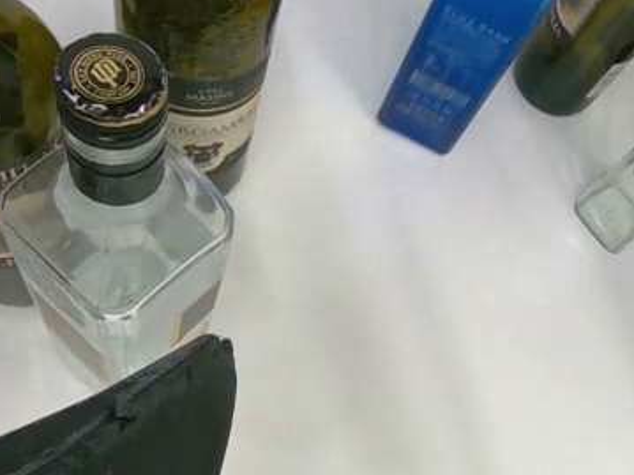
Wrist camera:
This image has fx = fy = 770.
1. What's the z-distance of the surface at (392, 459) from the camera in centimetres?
47.0
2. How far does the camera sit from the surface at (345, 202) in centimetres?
53.6
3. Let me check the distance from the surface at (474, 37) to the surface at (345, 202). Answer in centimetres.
14.3
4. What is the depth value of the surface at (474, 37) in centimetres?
46.5
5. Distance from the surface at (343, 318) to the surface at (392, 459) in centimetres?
9.5
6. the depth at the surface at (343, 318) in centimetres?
50.1
